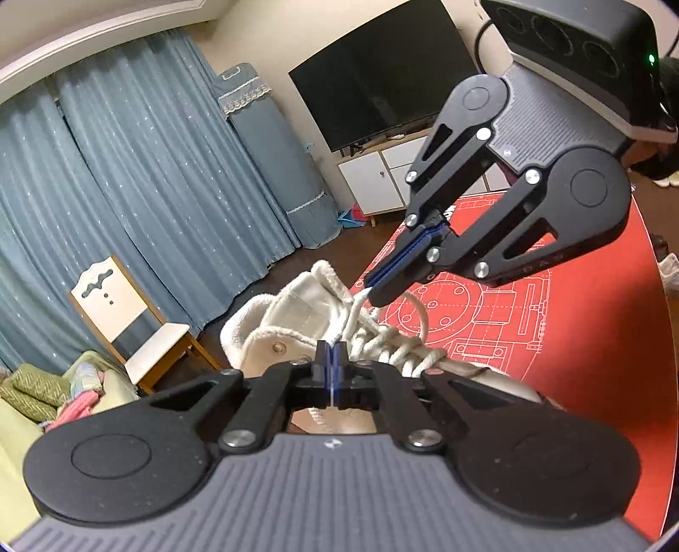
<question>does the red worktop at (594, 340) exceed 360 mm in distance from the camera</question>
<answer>no</answer>
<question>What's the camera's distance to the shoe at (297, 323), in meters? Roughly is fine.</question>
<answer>0.19</answer>
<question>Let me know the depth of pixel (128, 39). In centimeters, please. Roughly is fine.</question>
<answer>161</answer>
